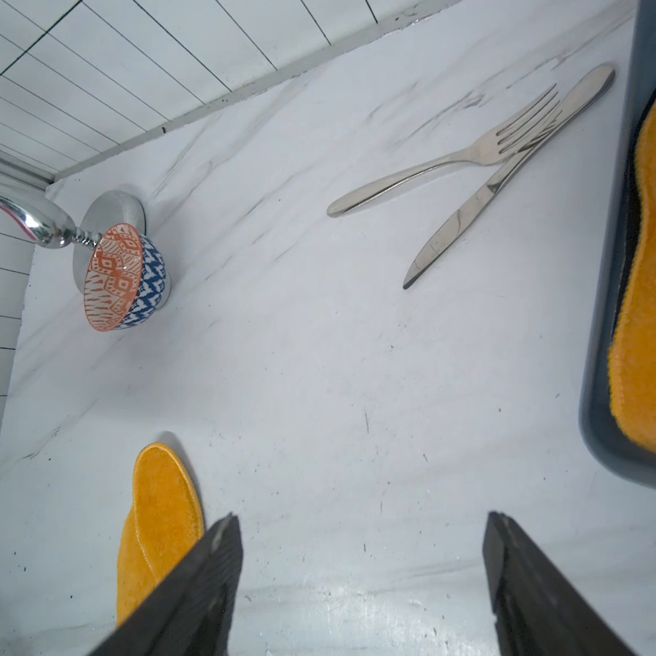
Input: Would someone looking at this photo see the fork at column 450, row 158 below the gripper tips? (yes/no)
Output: No
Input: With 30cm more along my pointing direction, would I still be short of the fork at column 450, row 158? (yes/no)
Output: No
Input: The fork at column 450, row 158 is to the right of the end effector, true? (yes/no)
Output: Yes
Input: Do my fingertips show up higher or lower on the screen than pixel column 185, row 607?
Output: Higher
